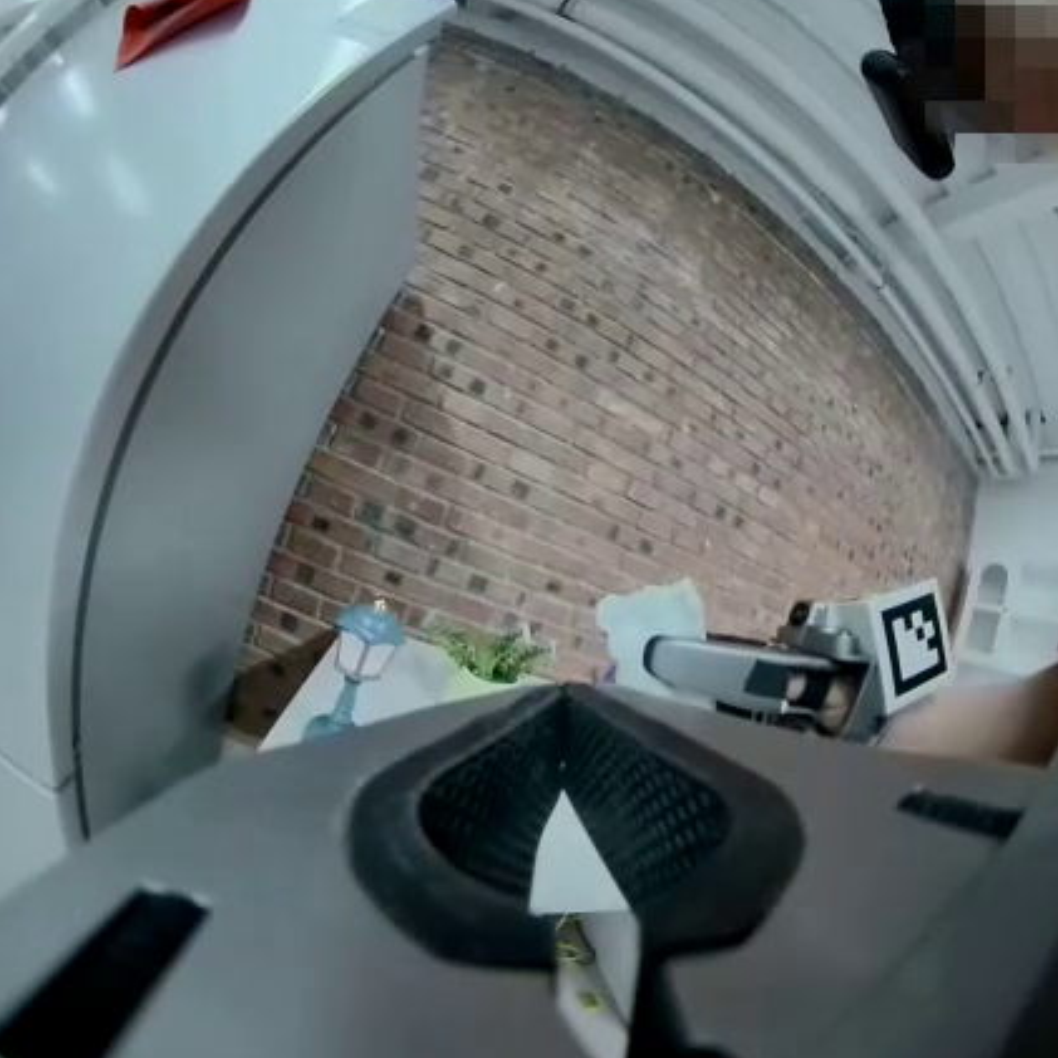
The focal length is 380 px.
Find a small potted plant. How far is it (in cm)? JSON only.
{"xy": [491, 664], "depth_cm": 57.8}
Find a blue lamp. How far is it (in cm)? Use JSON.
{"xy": [368, 632], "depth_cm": 34.4}
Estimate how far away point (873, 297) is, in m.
1.26
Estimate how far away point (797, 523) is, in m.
1.13
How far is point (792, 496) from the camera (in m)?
1.12
